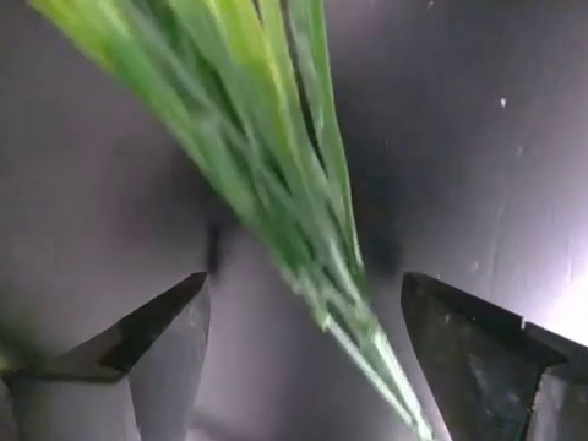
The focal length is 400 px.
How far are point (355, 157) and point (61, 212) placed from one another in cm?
7.8

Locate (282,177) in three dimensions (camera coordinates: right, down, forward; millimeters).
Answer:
(-3, -10, 94)

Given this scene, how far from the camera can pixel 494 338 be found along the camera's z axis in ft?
0.231

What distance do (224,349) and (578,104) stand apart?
0.374 ft

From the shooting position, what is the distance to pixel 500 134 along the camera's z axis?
0.332 feet

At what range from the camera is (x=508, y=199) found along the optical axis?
107 mm

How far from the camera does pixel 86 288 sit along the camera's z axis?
0.360ft

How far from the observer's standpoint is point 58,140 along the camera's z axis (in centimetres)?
9.7

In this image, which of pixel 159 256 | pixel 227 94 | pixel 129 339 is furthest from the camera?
pixel 159 256

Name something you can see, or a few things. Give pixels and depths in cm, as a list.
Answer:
- green stems (282, 184): 9.4 cm

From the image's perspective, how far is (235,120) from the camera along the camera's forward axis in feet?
0.291

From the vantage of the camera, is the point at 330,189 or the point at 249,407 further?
the point at 249,407

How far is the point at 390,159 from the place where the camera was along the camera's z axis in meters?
0.102

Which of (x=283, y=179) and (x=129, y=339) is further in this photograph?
(x=283, y=179)

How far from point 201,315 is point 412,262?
0.058 metres

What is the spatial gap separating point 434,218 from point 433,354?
0.117ft

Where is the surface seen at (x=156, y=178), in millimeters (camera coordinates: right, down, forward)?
(-36, -11, 101)

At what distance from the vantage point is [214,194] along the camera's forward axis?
0.103 m
